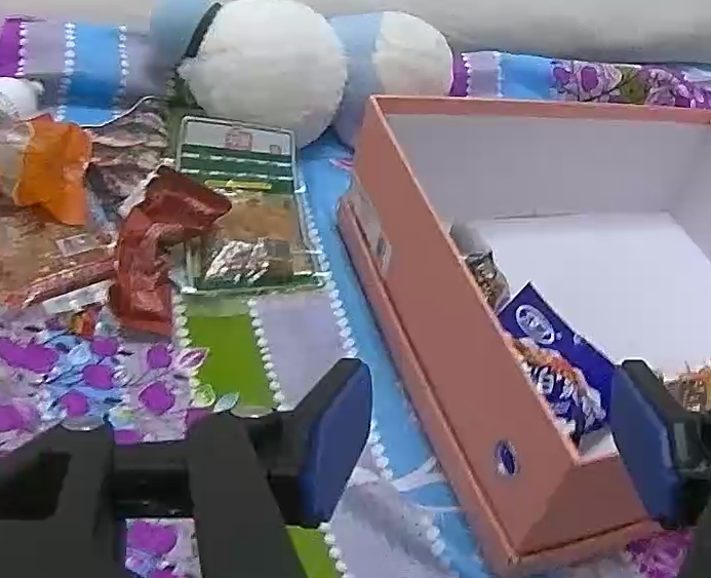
> From where the camera sits, does point (x=0, y=72) lie nearer than point (x=667, y=78)? Answer yes or no.
Yes
> Which one is more distant from the lens: point (x=692, y=145) or point (x=344, y=535)?
I'd go with point (x=692, y=145).
> Tell me whether point (x=279, y=140) is closer to the camera than point (x=129, y=345). Answer yes or no.
No
> Guess how far point (x=193, y=302) is from the lens. (in meters)
I'd estimate 0.512 metres.
> how far away is point (x=129, y=345) from point (x=0, y=72)
(in meters)
Roughly 0.287 metres.
